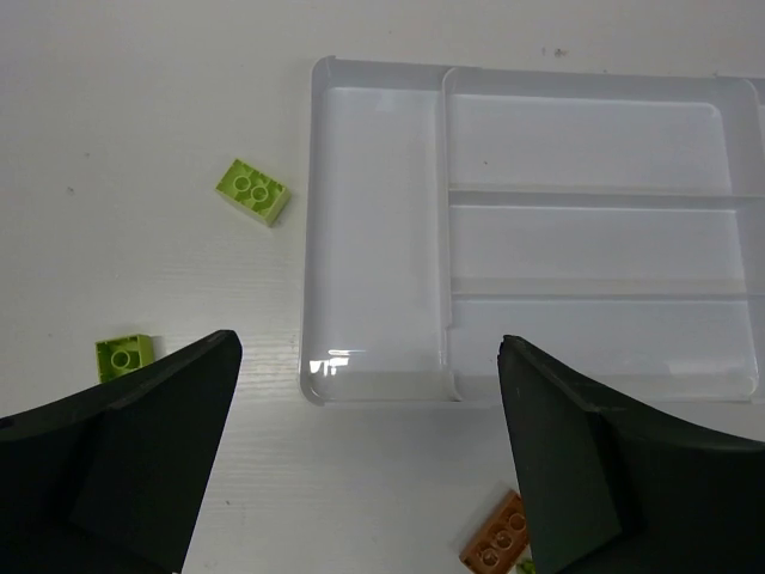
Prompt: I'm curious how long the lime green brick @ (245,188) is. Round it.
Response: About 5 cm, I think.

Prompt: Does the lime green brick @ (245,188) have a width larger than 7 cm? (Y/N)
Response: N

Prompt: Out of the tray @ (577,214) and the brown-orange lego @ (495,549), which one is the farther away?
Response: The farther one is the tray.

